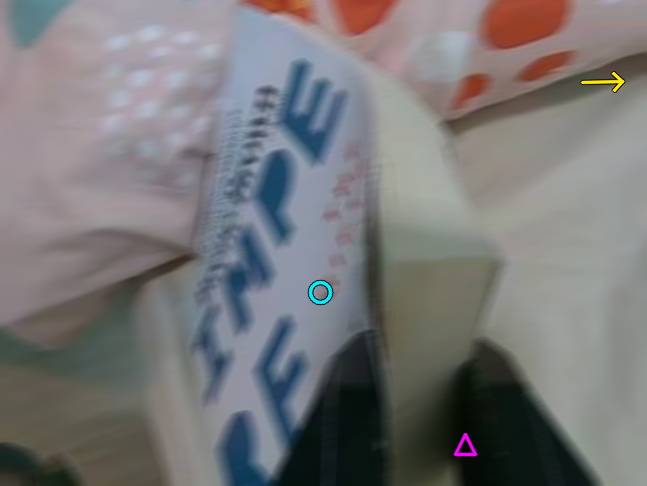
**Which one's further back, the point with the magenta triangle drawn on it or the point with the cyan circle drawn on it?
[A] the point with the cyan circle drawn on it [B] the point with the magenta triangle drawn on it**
[A]

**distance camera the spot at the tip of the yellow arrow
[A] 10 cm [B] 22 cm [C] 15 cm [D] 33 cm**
[D]

